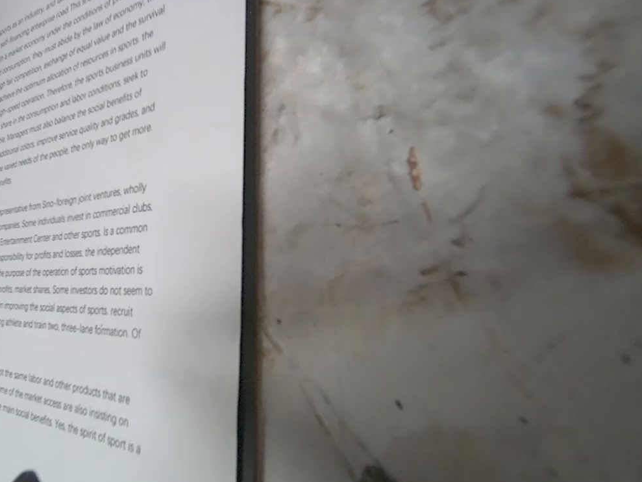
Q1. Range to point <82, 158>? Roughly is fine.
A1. Approx. 0.15 metres.

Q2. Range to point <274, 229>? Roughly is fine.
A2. Approx. 0.12 metres.

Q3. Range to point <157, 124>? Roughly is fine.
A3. Approx. 0.13 metres.

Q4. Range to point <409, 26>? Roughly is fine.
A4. Approx. 0.11 metres.

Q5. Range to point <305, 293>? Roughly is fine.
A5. Approx. 0.11 metres.

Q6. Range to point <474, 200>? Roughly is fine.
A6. Approx. 0.10 metres.

